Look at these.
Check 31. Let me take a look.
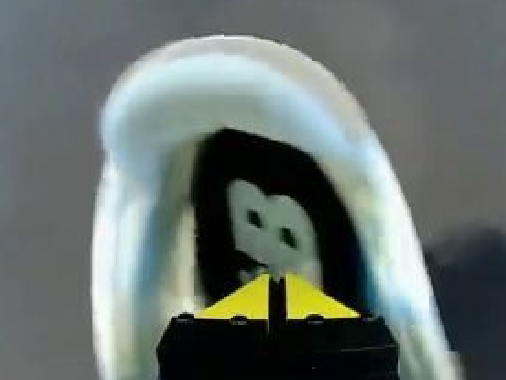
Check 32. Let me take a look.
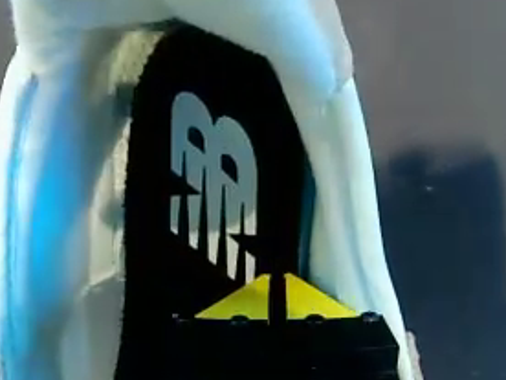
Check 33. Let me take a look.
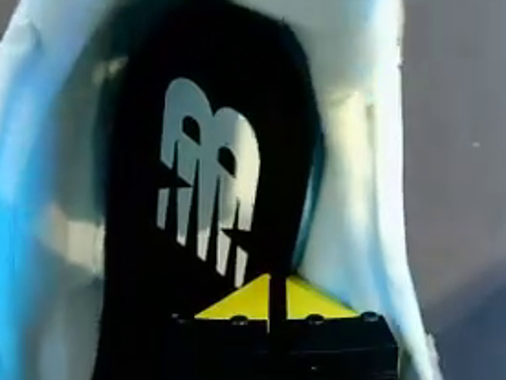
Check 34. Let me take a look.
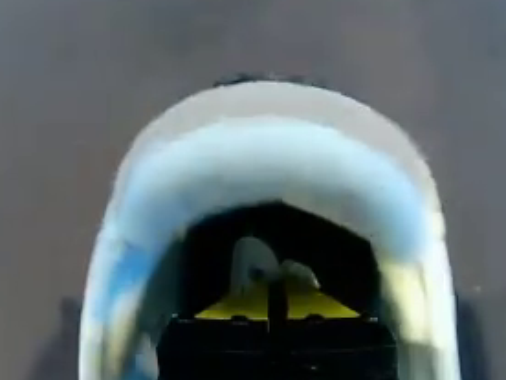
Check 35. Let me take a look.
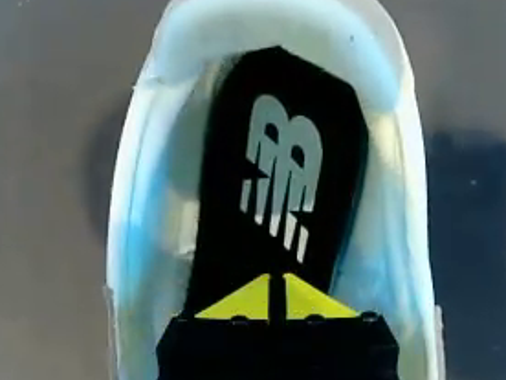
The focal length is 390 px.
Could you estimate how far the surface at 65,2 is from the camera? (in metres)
about 0.172 m
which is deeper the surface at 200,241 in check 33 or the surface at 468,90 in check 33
the surface at 468,90 in check 33
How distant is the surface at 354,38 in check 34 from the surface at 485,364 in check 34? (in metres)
about 0.178 m
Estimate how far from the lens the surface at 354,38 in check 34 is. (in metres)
about 0.173 m
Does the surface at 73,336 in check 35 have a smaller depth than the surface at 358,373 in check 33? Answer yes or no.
no
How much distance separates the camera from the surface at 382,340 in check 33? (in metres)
about 0.076 m
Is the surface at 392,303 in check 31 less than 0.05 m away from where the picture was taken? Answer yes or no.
no
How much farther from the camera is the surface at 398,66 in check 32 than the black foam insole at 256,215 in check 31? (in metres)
0.036 m
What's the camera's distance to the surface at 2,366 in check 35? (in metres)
about 0.216 m
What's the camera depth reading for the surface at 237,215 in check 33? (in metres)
about 0.110 m
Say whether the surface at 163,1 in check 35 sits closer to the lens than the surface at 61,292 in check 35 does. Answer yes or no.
yes
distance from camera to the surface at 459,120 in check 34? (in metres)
about 0.169 m
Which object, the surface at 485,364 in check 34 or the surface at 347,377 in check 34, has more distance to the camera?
the surface at 485,364 in check 34
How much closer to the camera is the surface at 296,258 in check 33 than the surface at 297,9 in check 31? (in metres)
0.076 m
